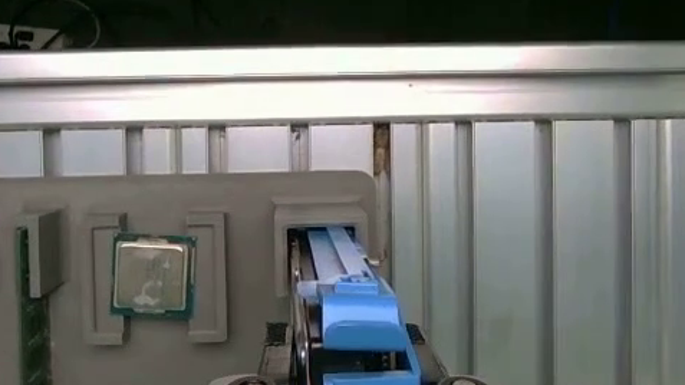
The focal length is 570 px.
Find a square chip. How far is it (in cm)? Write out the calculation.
Position in the image: (152, 265)
Edges: (151, 317), (154, 236)
Apparent size = sqrt((154 - 151)^2 + (317 - 236)^2) = 81 px
Actual size: about 3.7 cm
Depth = focal length * actual size / apparent size = 570 * 3.7 / 81 = 26.0 cm
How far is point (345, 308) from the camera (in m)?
0.13
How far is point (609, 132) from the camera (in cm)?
27.8
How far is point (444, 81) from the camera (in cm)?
27.6
